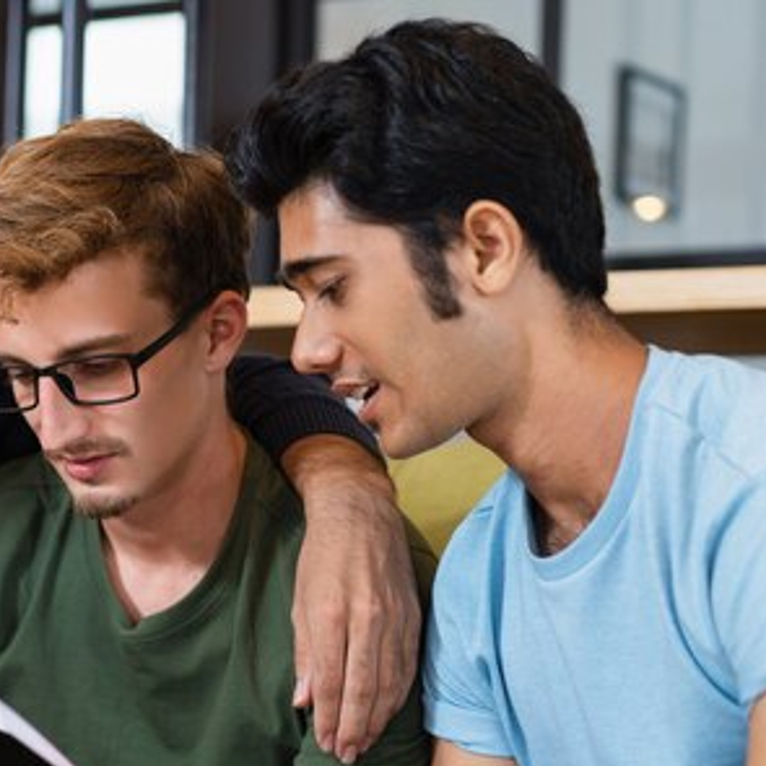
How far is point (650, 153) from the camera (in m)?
3.914
